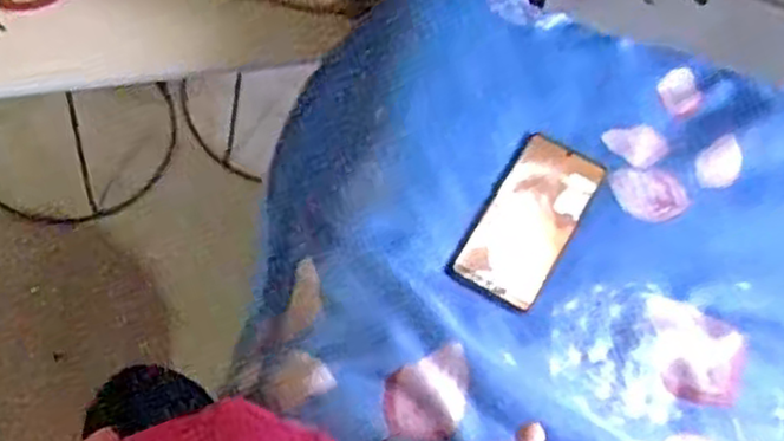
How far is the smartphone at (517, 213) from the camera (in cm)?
75.9
